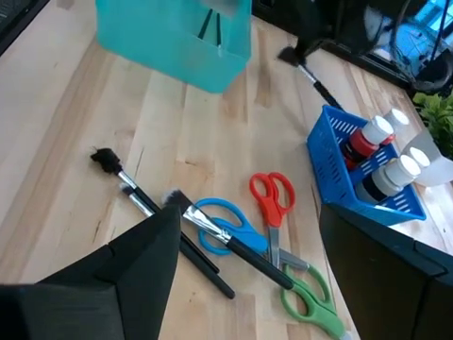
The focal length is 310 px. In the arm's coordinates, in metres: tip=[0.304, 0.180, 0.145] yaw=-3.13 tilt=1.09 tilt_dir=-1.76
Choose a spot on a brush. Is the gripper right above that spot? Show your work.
Brush: at (197, 213)
Spot straight below the gripper: (163, 326)
Offset right in the image ≈ 0.015 m
Offset up in the image ≈ 0.090 m
Image right, in the arm's axes = (cos(yaw), sin(yaw)) = (cos(-3.13), sin(-3.13)) = (-1.000, -0.012)
Image up, in the arm's axes = (-sin(yaw), cos(yaw)) = (0.012, -1.000)
Move = offset right × image right + offset up × image up = 0.015 × (-1.000, -0.012) + 0.090 × (0.012, -1.000) = (-0.014, -0.090) m
New position = tip + move = (0.304, 0.180) + (-0.014, -0.090) = (0.290, 0.090) m
Length of the move = √((-0.014)² + (-0.090)²) = 0.091 m
Lined up (within 0.02 m)? 0.091 ≥ 0.02, so no
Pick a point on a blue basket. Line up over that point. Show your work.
Blue basket: at (401, 209)
Spot straight below the gripper: (163, 326)
Offset right in the image ≈ 0.263 m
Offset up in the image ≈ 0.143 m
Image right, in the arm's axes = (cos(yaw), sin(yaw)) = (cos(-3.13), sin(-3.13)) = (-1.000, -0.012)
Image up, in the arm's axes = (-sin(yaw), cos(yaw)) = (0.012, -1.000)
Move = offset right × image right + offset up × image up = 0.263 × (-1.000, -0.012) + 0.143 × (0.012, -1.000) = (-0.261, -0.146) m
New position = tip + move = (0.304, 0.180) + (-0.261, -0.146) = (0.043, 0.034) m
Length of the move = √((-0.261)² + (-0.146)²) = 0.299 m
Already lined up (within 0.02 m)? 0.299 ≥ 0.02, so no
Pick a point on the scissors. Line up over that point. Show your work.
Scissors: at (273, 211)
Spot straight below the gripper: (163, 326)
Offset right in the image ≈ 0.098 m
Offset up in the image ≈ 0.117 m
Image right, in the arm's axes = (cos(yaw), sin(yaw)) = (cos(-3.13), sin(-3.13)) = (-1.000, -0.012)
Image up, in the arm's axes = (-sin(yaw), cos(yaw)) = (0.012, -1.000)
Move = offset right × image right + offset up × image up = 0.098 × (-1.000, -0.012) + 0.117 × (0.012, -1.000) = (-0.097, -0.118) m
New position = tip + move = (0.304, 0.180) + (-0.097, -0.118) = (0.207, 0.062) m
Length of the move = √((-0.097)² + (-0.118)²) = 0.153 m
Already lined up (within 0.02 m)? 0.153 ≥ 0.02, so no
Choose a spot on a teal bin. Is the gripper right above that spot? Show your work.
Teal bin: at (151, 29)
Spot straight below the gripper: (163, 326)
Offset right in the image ≈ -0.066 m
Offset up in the image ≈ 0.283 m
Image right, in the arm's axes = (cos(yaw), sin(yaw)) = (cos(-3.13), sin(-3.13)) = (-1.000, -0.012)
Image up, in the arm's axes = (-sin(yaw), cos(yaw)) = (0.012, -1.000)
Move = offset right × image right + offset up × image up = -0.066 × (-1.000, -0.012) + 0.283 × (0.012, -1.000) = (0.069, -0.282) m
New position = tip + move = (0.304, 0.180) + (0.069, -0.282) = (0.373, -0.102) m
Length of the move = √(0.069² + (-0.282)²) = 0.290 m
Lined up (within 0.02 m)? 0.290 ≥ 0.02, so no
